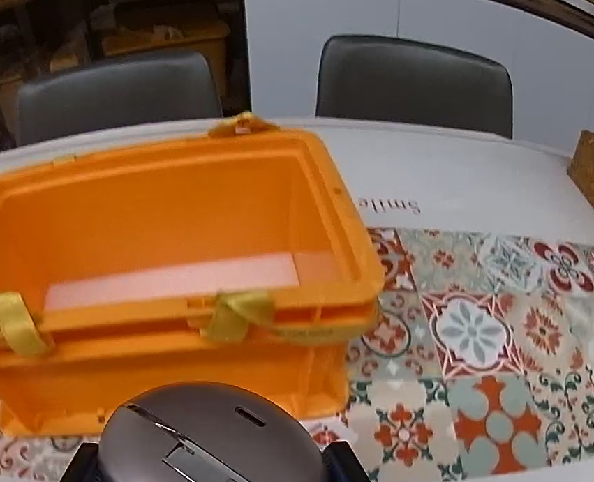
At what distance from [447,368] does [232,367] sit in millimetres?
204

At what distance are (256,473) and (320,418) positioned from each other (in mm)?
251

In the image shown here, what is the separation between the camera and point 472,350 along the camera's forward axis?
37.9 centimetres

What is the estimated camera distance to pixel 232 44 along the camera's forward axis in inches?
48.73

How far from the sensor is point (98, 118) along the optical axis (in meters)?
0.69

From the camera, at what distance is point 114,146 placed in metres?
0.65

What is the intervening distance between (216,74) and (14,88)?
65.0 cm

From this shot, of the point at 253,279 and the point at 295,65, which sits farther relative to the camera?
the point at 295,65

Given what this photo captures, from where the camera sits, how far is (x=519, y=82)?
3.765 ft

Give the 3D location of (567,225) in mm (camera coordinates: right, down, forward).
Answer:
(411, -48, 561)

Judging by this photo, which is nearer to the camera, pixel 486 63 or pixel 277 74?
pixel 486 63

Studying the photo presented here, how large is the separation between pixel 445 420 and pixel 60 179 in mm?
384

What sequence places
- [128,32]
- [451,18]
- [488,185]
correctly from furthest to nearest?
[128,32] → [451,18] → [488,185]

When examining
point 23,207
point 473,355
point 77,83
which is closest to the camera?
point 23,207

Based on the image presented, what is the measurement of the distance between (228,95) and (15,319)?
1.25m

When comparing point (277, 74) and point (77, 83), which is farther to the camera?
point (277, 74)

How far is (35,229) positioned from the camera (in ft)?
1.14

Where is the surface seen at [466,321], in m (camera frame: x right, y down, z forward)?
(0.172, 0.072, 0.405)

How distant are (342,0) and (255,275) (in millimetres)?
893

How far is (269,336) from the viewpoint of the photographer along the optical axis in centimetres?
23.0

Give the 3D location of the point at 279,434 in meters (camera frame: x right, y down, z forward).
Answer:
(-0.003, 0.045, 0.094)

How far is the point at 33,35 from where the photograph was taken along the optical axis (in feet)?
3.81

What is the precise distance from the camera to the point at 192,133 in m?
0.67
